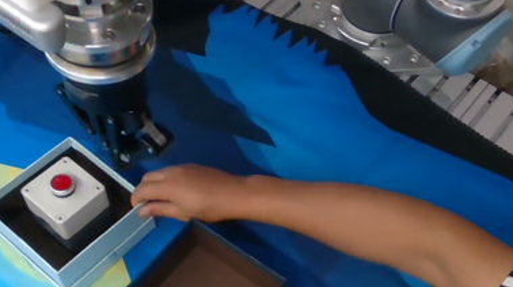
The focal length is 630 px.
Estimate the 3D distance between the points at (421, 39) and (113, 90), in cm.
55.1
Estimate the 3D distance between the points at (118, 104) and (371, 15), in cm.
56.8
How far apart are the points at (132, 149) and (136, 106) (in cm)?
6.5
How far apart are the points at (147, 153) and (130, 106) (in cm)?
5.7
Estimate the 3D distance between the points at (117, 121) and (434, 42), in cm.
52.0
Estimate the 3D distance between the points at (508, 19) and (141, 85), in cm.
56.4
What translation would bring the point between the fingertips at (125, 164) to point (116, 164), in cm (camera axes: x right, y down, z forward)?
-0.7, 0.1, -1.3
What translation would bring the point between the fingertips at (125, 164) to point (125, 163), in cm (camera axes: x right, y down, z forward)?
0.4, 0.0, -2.0
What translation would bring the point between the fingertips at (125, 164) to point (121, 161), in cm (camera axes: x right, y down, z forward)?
0.1, -0.1, -2.4
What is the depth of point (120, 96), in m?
0.52
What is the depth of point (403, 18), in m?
0.90
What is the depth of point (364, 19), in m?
0.97
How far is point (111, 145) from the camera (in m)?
0.62
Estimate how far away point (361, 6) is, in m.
0.96
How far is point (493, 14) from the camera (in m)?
0.83
